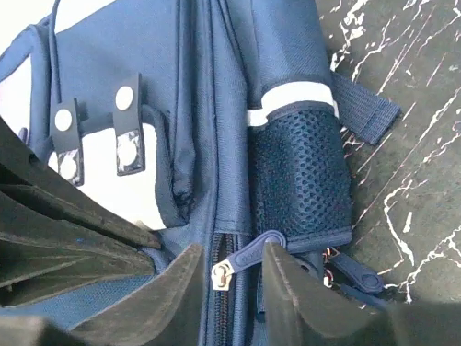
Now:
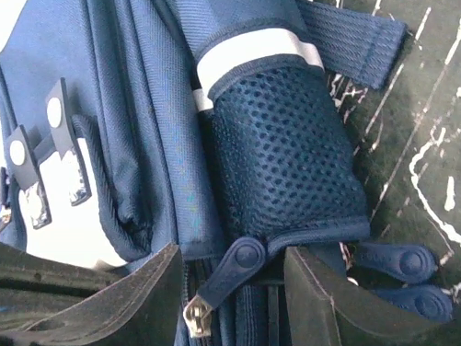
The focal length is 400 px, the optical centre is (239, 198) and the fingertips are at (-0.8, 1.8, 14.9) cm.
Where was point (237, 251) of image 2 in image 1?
[265, 239]
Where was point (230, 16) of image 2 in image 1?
[298, 67]
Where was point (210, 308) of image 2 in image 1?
[232, 271]
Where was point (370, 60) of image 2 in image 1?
[371, 124]
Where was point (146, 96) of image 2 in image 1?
[212, 105]
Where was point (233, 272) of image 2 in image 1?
[257, 252]
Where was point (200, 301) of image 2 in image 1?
[227, 264]
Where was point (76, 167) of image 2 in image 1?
[136, 145]
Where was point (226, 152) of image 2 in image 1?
[266, 160]
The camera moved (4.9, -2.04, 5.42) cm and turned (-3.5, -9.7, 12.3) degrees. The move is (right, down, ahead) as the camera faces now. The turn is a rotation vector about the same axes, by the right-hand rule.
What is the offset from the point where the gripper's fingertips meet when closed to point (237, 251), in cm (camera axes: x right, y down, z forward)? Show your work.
In image 1: (265, 239)
Lens distortion: small
Corrected for the turn = (265, 239) rotated by (3.5, 9.7, -12.3) degrees = (339, 201)
Disparity in x = 339 − 237 = 102 px
Pixels from centre = 339 − 239 = 100 px
Depth = (focal length × move right − pixels from centre × move ahead) ÷ disparity = (400 × 4.9 − 100 × 5.42) ÷ 102 = (1960 − 542) ÷ 102 = 1418 ÷ 102 = 13.9 cm
Right of the camera = (x − centre x) × depth ÷ focal length = (237 − 239) × 13.9 ÷ 400 = -0.1 cm
Down from the camera = (y − centre y) × depth ÷ focal length = (251 − 198) × 13.9 ÷ 400 = 1.8 cm
From the fingertips = (right, down, depth) − fingertips = (-0.1, 1.8, 13.9) − (-0.8, 1.8, 14.9) = (0.7, 0.0, -1.0) cm
Would the fingertips close on that exact spot? yes
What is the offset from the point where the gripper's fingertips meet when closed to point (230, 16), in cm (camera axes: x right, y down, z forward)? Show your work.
In image 1: (298, 67)
Lens distortion: small
Corrected for the turn = (298, 67) rotated by (3.5, 9.7, -12.3) degrees = (337, 17)
Disparity in x = 337 − 230 = 107 px
Pixels from centre = 337 − 239 = 98 px
Depth = (focal length × move right − pixels from centre × move ahead) ÷ disparity = (400 × 4.9 − 98 × 5.42) ÷ 107 = (1960 − 531.16) ÷ 107 = 1428.84 ÷ 107 = 13.4 cm
Right of the camera = (x − centre x) × depth ÷ focal length = (230 − 239) × 13.4 ÷ 400 = -0.3 cm
Down from the camera = (y − centre y) × depth ÷ focal length = (16 − 198) × 13.4 ÷ 400 = -6.1 cm
From the fingertips = (right, down, depth) − fingertips = (-0.3, -6.1, 13.4) − (-0.8, 1.8, 14.9) = (0.5, -7.9, -1.5) cm
Would the fingertips close on that exact spot? no
